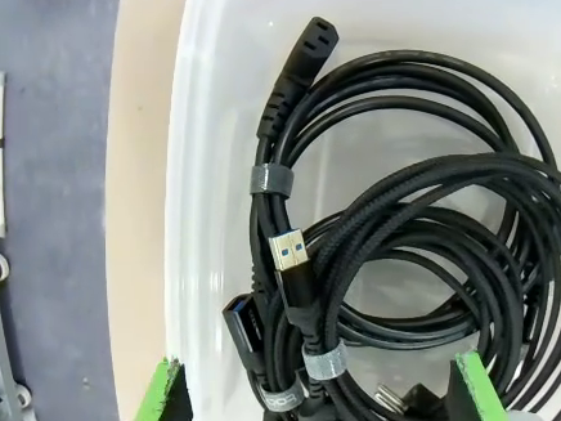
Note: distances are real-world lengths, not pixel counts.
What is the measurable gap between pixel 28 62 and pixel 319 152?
127.2 cm

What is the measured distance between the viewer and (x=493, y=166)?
0.17 metres

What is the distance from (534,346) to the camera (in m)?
0.21

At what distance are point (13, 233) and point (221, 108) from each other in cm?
140.1

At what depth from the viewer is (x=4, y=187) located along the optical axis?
1.27 m

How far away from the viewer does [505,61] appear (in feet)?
0.74

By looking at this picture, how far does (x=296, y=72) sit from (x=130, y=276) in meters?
0.17

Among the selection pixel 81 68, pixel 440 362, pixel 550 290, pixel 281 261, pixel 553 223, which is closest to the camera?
pixel 281 261

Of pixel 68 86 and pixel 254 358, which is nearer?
pixel 254 358

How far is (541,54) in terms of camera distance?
0.22 meters

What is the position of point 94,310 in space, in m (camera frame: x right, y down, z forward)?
(-0.567, 0.293, 1.314)

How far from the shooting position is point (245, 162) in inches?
8.66

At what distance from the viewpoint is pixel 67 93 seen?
1.19 m

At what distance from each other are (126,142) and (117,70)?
0.04m

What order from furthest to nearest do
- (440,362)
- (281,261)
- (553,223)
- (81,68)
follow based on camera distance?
(81,68), (440,362), (553,223), (281,261)

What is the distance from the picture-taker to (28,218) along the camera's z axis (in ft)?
4.21

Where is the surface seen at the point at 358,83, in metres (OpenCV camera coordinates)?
(0.036, -0.062, 0.216)

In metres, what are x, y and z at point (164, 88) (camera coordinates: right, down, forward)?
(-0.070, -0.073, 0.266)

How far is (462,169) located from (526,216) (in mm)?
51

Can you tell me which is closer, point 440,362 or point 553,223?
point 553,223

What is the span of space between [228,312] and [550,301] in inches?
6.55

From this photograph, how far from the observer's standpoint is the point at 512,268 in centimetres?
19.4

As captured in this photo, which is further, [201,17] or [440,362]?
[440,362]
